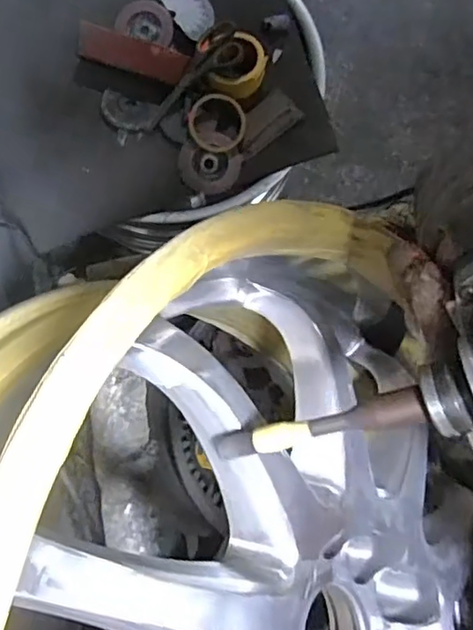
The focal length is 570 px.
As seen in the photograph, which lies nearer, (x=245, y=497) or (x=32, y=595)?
(x=32, y=595)

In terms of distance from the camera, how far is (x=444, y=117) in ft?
4.109

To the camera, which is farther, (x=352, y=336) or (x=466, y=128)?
(x=466, y=128)

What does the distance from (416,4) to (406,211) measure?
0.984 meters

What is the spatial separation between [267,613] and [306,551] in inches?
1.53

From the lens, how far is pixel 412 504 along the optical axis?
1.314ft

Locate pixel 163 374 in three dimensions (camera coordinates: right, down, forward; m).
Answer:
(-0.041, 0.028, 0.319)

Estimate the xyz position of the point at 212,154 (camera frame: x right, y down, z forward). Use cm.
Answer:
(-3.8, -25.0, 82.9)

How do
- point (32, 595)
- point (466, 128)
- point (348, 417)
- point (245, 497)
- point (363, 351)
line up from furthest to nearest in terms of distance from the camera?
point (466, 128), point (363, 351), point (245, 497), point (348, 417), point (32, 595)

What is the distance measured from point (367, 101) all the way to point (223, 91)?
0.551 m

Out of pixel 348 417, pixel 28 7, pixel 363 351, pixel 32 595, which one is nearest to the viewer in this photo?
pixel 32 595

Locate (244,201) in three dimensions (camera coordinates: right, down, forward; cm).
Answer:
(0.9, -17.7, 83.3)

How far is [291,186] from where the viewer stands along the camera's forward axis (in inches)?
47.06

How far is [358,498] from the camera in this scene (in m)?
0.366

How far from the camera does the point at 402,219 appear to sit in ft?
1.706

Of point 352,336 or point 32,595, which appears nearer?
point 32,595

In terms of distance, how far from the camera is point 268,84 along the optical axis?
83.6cm

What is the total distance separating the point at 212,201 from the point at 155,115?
0.519 feet

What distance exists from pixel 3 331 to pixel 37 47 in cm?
57.8

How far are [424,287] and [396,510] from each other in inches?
6.53

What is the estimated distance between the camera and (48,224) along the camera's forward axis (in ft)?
2.649

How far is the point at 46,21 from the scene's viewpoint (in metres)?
0.794

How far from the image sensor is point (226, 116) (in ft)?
2.671
